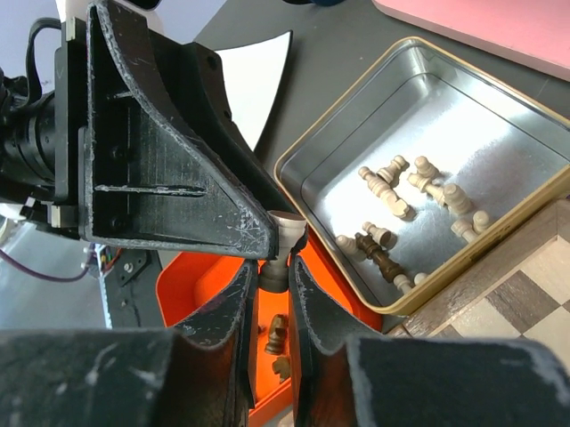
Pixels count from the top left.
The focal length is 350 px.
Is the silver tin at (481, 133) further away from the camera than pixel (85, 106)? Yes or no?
yes
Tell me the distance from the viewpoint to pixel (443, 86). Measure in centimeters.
I'd say 33 centimeters.
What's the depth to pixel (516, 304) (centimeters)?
Somewhere near 23 centimeters.
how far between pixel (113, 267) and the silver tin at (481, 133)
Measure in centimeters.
Somewhere around 52 centimeters.
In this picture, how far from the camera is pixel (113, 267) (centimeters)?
That's 54 centimeters.
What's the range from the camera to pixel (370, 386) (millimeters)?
That's 31 millimeters.
